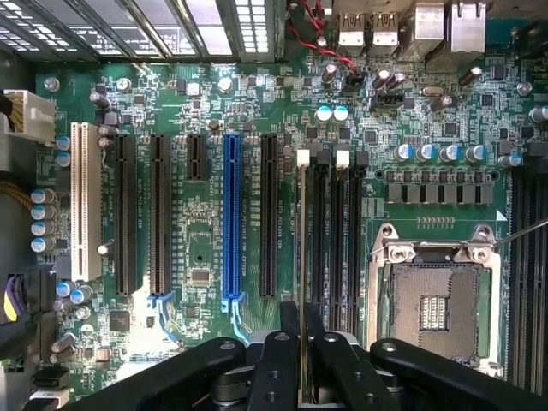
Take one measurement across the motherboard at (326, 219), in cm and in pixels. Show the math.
Actual size ~ 26.5 cm
Endpoints: (49, 232), (510, 212)
Size in the image = sqrt((510 - 49)**2 + (232 - 212)**2) = 461 px
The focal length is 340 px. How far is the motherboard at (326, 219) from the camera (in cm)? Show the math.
Distance from the camera = focal length * actual size / size in the image = 340 * 26.5 / 461 = 19.5 cm
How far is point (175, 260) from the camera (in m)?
0.20
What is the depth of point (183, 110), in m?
0.19
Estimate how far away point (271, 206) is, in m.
0.19
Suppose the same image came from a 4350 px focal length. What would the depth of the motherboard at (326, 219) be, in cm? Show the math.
Distance from the camera = focal length * actual size / size in the image = 4350 * 26.5 / 461 = 250.1 cm
